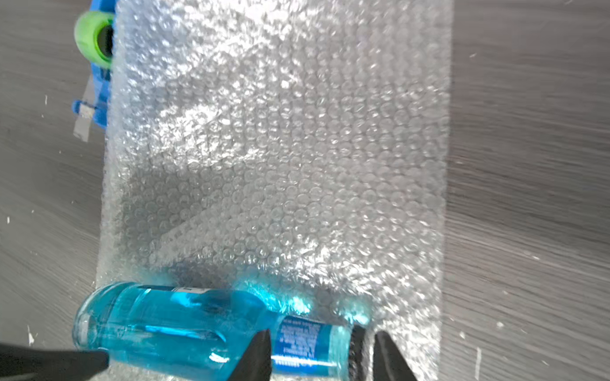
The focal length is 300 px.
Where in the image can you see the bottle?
(174, 325)

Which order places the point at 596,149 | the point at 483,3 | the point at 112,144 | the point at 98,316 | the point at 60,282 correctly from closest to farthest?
the point at 596,149 → the point at 483,3 → the point at 98,316 → the point at 112,144 → the point at 60,282

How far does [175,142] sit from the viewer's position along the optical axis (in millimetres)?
245

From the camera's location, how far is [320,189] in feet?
0.688

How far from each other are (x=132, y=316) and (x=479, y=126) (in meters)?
0.259

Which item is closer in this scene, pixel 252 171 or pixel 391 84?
pixel 391 84

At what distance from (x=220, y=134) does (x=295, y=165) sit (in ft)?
0.209

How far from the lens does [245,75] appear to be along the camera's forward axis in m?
0.224

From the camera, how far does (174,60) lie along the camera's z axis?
0.780 ft

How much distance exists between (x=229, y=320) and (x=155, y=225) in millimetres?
112

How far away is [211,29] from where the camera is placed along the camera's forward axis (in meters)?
0.229

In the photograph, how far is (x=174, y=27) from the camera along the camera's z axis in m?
0.237

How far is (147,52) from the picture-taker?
0.244 meters

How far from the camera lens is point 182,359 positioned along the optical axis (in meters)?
0.201

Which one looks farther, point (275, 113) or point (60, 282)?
point (60, 282)

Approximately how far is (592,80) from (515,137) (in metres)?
0.048

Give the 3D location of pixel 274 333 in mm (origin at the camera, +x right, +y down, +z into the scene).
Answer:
(-17, 76, 177)

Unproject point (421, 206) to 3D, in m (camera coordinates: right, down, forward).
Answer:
(0.075, 0.009, 0.185)
